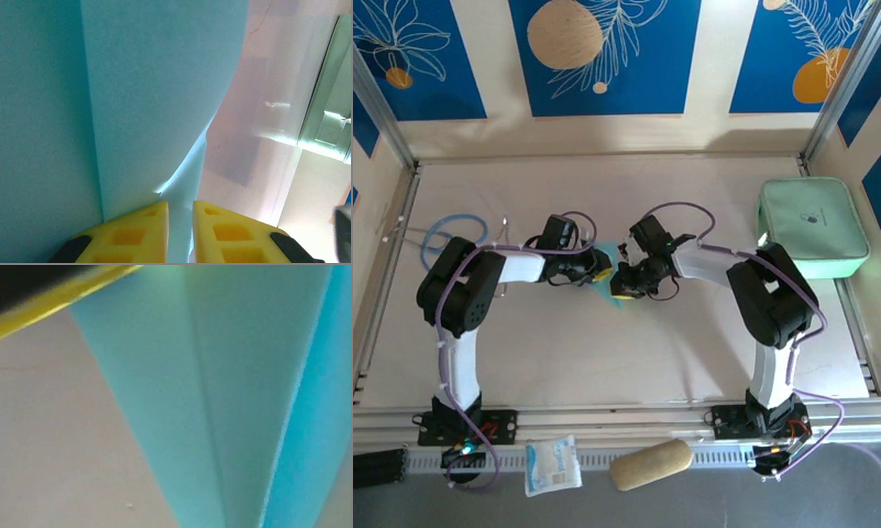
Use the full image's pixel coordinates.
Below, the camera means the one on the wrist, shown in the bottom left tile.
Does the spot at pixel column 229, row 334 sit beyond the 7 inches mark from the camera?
no
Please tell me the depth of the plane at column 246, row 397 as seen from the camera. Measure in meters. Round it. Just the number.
0.10
